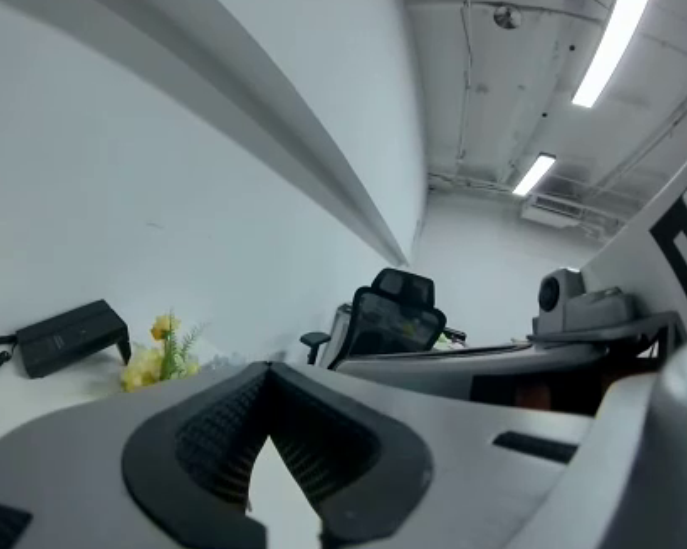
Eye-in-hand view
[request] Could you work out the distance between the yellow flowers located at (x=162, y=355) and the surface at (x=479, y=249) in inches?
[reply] about 205 inches
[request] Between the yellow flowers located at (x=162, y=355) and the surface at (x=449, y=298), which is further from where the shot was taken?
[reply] the surface at (x=449, y=298)
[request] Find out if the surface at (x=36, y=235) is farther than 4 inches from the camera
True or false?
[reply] true
